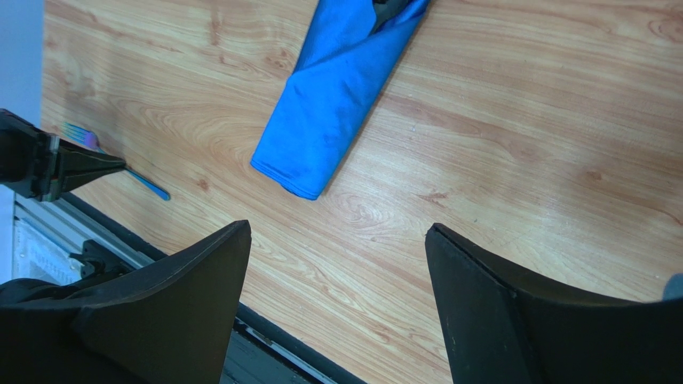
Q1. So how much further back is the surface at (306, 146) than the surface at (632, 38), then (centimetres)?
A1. 9.1

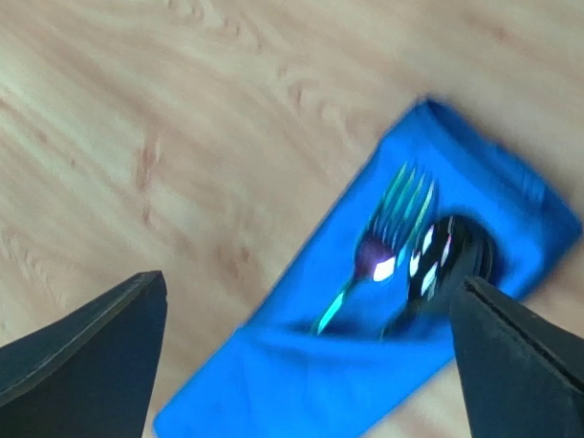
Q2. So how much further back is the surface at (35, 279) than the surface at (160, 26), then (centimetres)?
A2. 6.9

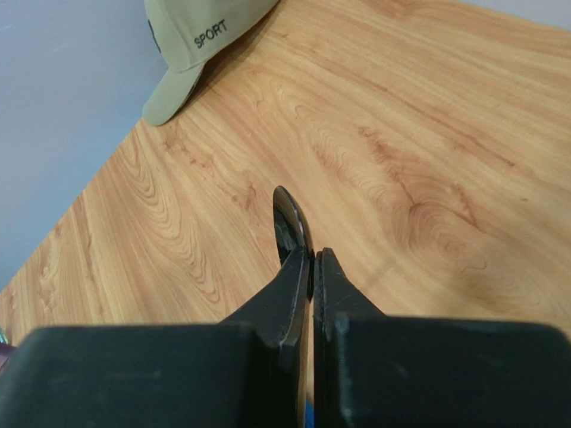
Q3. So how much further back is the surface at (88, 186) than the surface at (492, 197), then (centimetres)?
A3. 34.6

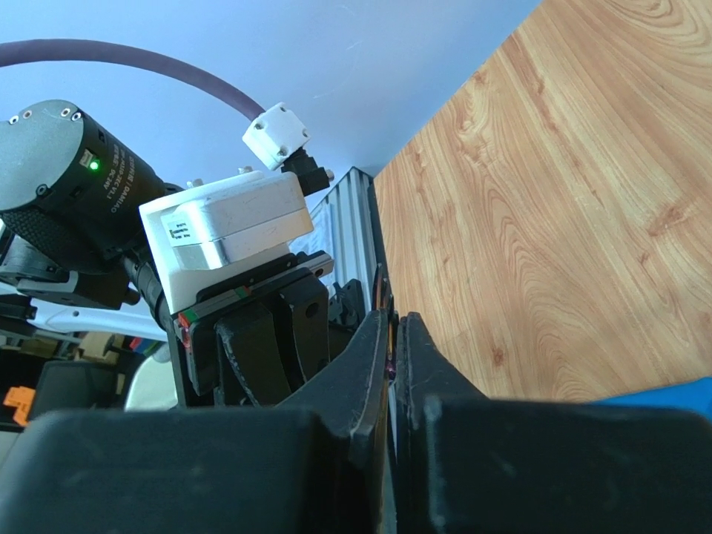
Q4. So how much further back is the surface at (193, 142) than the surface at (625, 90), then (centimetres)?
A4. 32.1

